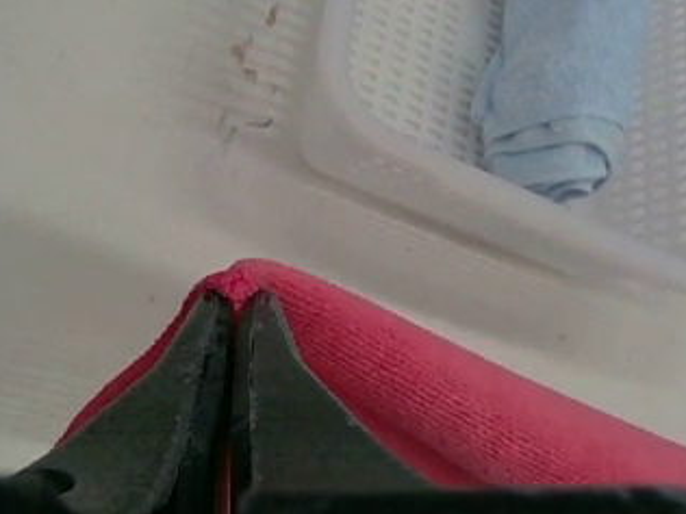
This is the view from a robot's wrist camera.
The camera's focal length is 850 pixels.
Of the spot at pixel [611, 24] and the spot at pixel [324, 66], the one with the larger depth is the spot at pixel [611, 24].
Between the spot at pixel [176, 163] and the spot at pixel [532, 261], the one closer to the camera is the spot at pixel [176, 163].
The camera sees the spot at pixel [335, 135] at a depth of 369 mm.
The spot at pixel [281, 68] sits 441 mm from the camera.
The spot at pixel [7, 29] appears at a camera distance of 372 mm.
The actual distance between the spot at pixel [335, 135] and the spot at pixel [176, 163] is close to 81 mm.
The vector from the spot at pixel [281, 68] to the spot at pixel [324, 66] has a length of 123 mm.
